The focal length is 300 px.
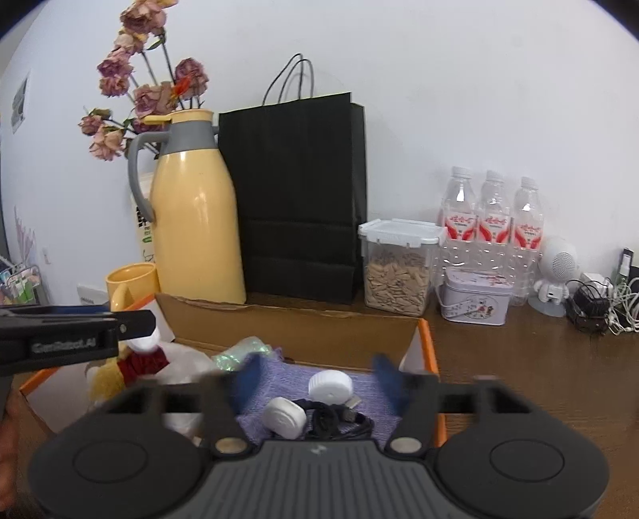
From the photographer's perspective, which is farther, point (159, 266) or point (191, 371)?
point (159, 266)

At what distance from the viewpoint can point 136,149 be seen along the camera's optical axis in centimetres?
29.7

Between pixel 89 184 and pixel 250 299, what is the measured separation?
2.704ft

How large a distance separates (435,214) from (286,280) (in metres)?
0.286

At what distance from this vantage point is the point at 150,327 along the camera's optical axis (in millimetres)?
157

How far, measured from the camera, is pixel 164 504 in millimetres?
35

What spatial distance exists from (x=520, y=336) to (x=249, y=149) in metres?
0.519

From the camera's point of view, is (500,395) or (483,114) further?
(483,114)

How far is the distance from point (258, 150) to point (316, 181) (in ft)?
0.395

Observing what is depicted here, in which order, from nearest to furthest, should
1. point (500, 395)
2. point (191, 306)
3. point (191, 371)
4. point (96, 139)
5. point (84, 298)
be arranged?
point (500, 395), point (191, 371), point (191, 306), point (96, 139), point (84, 298)

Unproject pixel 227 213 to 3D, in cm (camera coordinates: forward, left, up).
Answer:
(40.1, 13.1, 10.6)

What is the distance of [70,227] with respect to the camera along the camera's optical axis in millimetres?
880

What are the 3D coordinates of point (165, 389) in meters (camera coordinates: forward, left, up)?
(0.078, 0.047, -0.031)

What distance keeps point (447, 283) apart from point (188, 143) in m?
0.418

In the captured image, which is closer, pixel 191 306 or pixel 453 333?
pixel 191 306

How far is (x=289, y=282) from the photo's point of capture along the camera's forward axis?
1.625ft

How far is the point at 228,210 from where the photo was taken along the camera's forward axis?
1.312 feet

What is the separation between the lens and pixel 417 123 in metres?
0.437

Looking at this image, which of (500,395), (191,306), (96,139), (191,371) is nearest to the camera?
(500,395)

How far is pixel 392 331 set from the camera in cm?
28.5

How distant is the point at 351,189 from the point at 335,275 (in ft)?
0.445

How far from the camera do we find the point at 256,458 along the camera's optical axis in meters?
0.051

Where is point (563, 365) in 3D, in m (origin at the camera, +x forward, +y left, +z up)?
(0.281, -0.319, -0.101)
